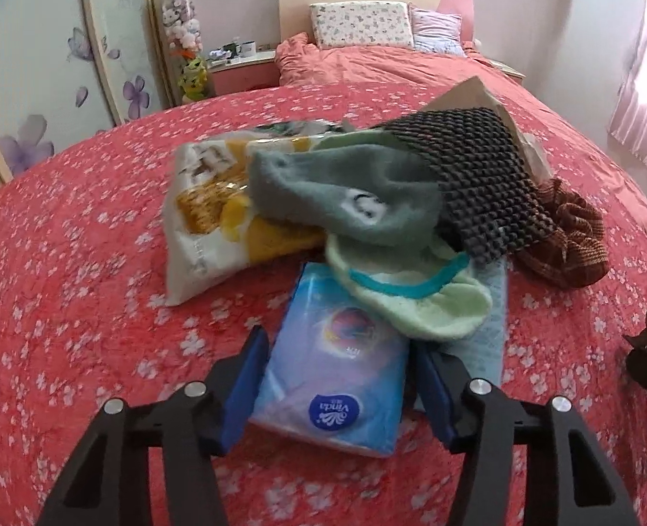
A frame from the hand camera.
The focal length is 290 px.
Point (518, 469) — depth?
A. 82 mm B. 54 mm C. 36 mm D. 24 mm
A
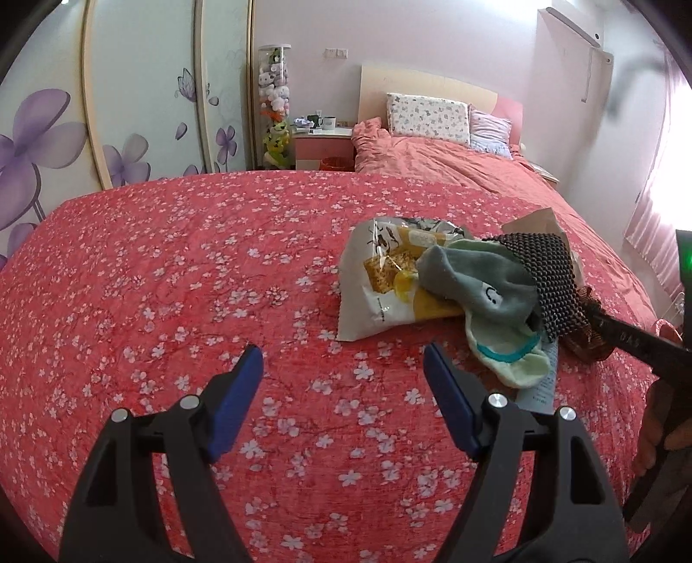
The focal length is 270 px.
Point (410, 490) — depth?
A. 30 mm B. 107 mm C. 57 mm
B
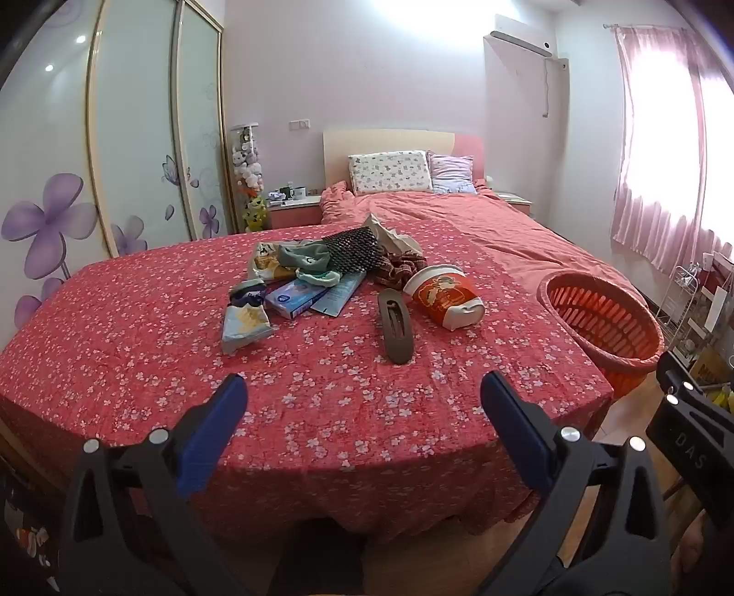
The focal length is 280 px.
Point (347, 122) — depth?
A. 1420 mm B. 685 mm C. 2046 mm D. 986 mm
C
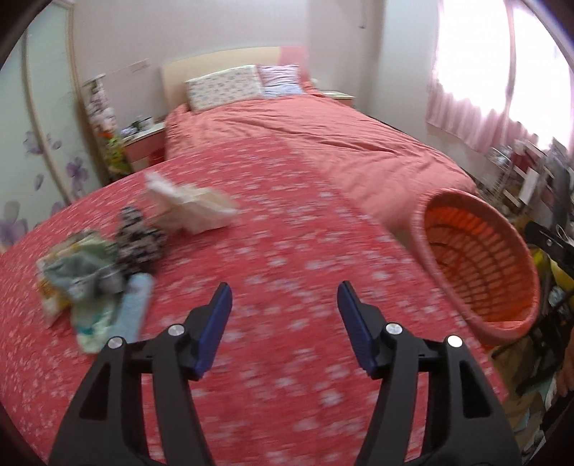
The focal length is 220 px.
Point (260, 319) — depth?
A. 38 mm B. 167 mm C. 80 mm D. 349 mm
B
